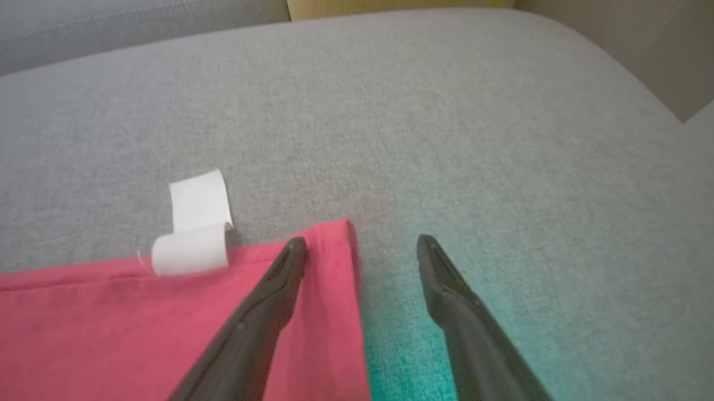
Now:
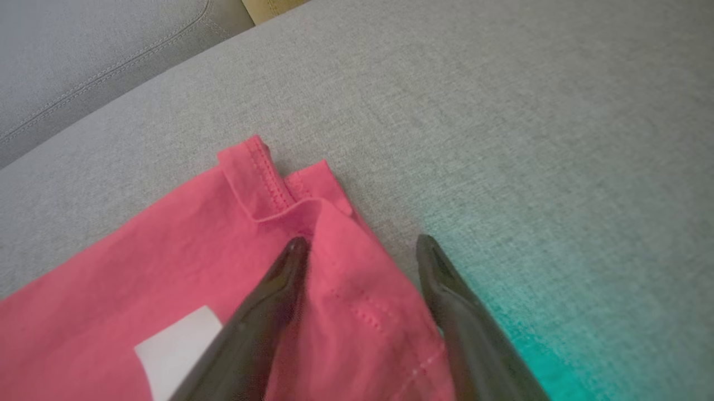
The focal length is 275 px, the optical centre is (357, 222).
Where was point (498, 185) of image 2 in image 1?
[465, 228]
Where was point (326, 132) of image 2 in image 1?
[339, 144]
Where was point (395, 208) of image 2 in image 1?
[381, 224]
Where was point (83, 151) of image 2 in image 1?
[102, 90]
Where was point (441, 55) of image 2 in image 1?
[449, 108]
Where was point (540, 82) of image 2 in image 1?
[518, 156]
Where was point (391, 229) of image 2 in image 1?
[374, 240]
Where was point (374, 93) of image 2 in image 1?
[386, 124]
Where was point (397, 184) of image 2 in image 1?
[387, 205]
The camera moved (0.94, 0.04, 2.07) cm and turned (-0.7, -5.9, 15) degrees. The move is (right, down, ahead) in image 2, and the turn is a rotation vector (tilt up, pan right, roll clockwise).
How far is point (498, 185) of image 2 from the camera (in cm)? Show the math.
Match in image 1: (465, 228)
Lens distortion: small
Corrected for the turn = (465, 228) rotated by (0.7, 5.9, -15) degrees = (496, 192)
Parallax in y = 192 - 185 = 7 px, too small to triangulate
Estimated depth: about 10.4 cm
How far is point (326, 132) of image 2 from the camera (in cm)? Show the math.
Match in image 1: (339, 144)
Lens distortion: small
Corrected for the turn = (339, 144) rotated by (0.7, 5.9, -15) degrees = (347, 144)
Parallax in x = 347 - 326 = 21 px
Pixels from centre = 347 - 357 = -10 px
Depth = (focal length * move right - pixels from centre * move ahead) / parallax = (275 * 0.94 - (-10) * 2.07) / 21 = (258.5 - (-20.7)) / 21 = 279.2 / 21 = 13.3 cm
